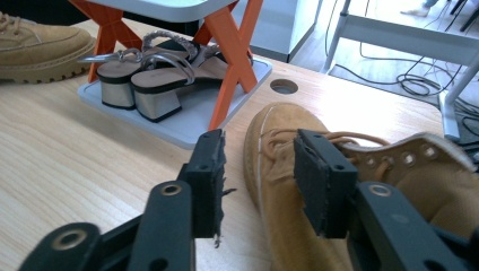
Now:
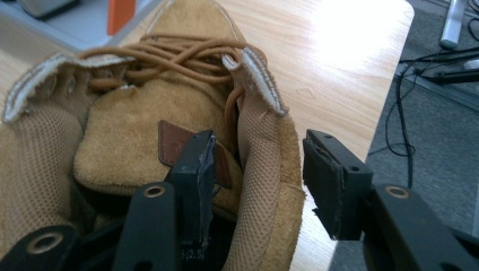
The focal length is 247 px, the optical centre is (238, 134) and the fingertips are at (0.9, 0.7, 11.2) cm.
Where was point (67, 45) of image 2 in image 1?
[174, 139]
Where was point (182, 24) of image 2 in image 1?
[290, 122]
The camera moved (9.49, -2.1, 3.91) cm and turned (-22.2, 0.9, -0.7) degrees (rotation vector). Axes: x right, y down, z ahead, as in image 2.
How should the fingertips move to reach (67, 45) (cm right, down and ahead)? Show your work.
In image 1: (174, 139)
Lens distortion: small
Without the rotation = (174, 139) rotated by (22.2, -0.9, 0.7) degrees = (166, 38)
Shift in x = 166 − 67 = 99 px
Pixels from centre = 166 − 238 = -72 px
Depth = (focal length × move right − pixels from centre × move ahead) / shift = (247 × 9.49 − (-72) × 3.91) / 99 = (2344.03 − (-281.52)) / 99 = 2625.55 / 99 = 26.5 cm
Right of the camera ≈ -18.7 cm
Down from the camera ≈ -9.7 cm
Offset = (right, down, depth) − fingertips = (-18.7, -9.7, 26.5) − (0.9, 0.7, 11.2) = (-19.6, -10.4, 15.3) cm
Between the fingers? no
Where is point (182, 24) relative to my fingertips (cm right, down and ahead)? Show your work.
In image 1: (290, 122)
Lens distortion: small
Without the rotation = (290, 122) rotated by (22.2, -0.9, 0.7) degrees = (292, 20)
Shift in x = 292 − 182 = 110 px
Pixels from centre = 292 − 238 = 54 px
Depth = (focal length × move right − pixels from centre × move ahead) / shift = (247 × 9.49 − 54 × 3.91) / 110 = (2344.03 − 211.14) / 110 = 2132.89 / 110 = 19.4 cm
Right of the camera ≈ -4.5 cm
Down from the camera ≈ -8.8 cm
Offset = (right, down, depth) − fingertips = (-4.5, -8.8, 19.4) − (0.9, 0.7, 11.2) = (-5.4, -9.5, 8.2) cm
Between the fingers? no
